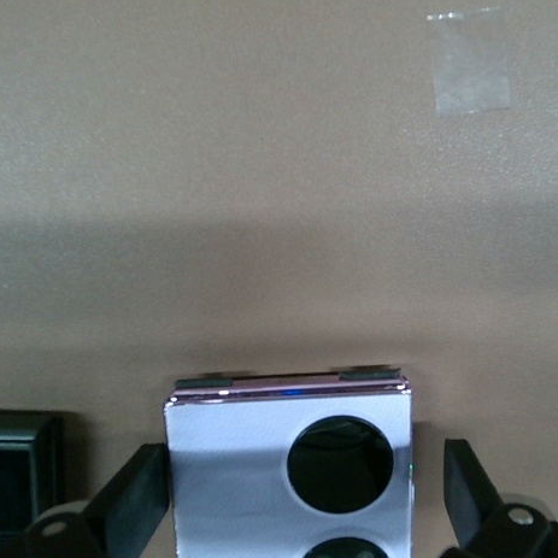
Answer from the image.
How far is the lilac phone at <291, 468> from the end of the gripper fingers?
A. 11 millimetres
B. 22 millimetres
B
